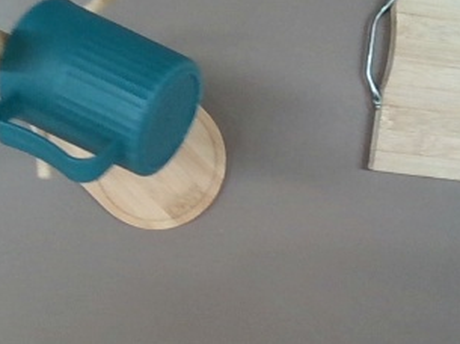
If the cutting board at (x=433, y=130) stays put, which way does the dark teal ribbed cup at (x=80, y=77) go to reach it, right or left?
(A) left (B) right
Answer: (B) right
Quick check: is the dark teal ribbed cup at (x=80, y=77) more than 20 cm wide?
(A) No (B) Yes
Answer: (A) No
relative to the camera, is the cutting board at (x=433, y=130) farther or closer than the dark teal ribbed cup at (x=80, y=77)?
(A) closer (B) farther
Answer: (B) farther
